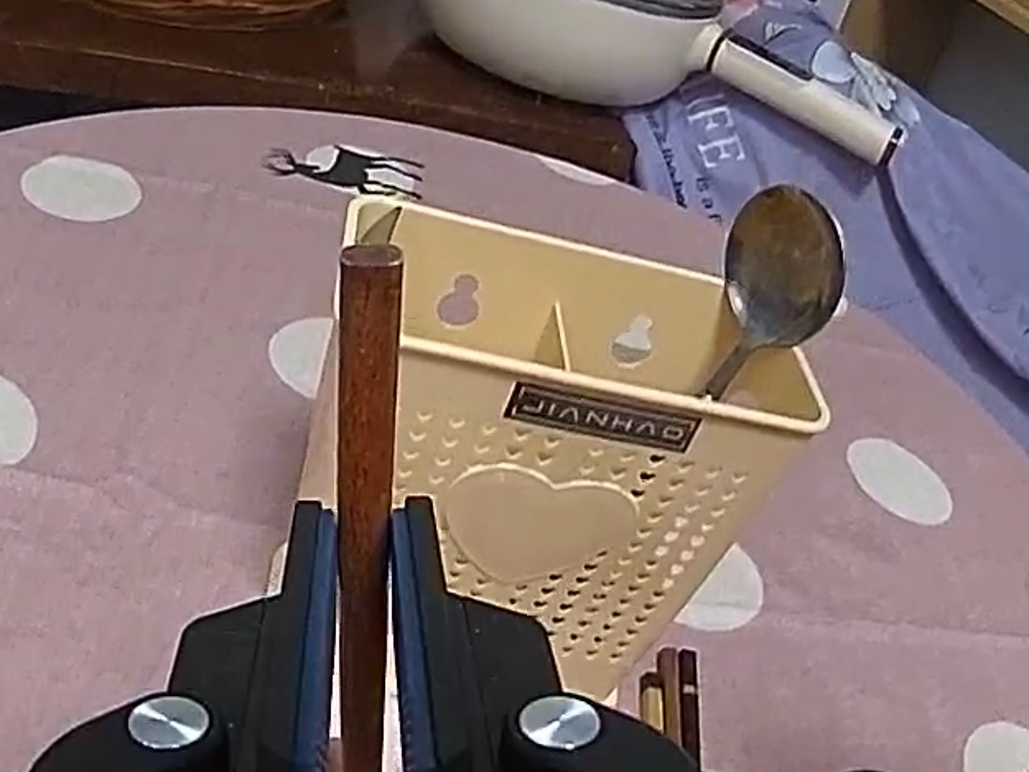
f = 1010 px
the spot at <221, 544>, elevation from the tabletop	0.0 cm
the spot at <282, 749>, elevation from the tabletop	22.3 cm
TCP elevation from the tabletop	20.2 cm
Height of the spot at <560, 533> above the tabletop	9.6 cm
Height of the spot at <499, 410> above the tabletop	13.8 cm
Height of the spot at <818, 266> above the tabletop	18.3 cm
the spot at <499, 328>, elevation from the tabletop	12.0 cm
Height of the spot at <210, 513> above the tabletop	0.0 cm
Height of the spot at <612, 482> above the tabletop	12.0 cm
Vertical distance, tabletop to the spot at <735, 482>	12.9 cm
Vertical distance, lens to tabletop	29.9 cm
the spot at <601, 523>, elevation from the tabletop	10.4 cm
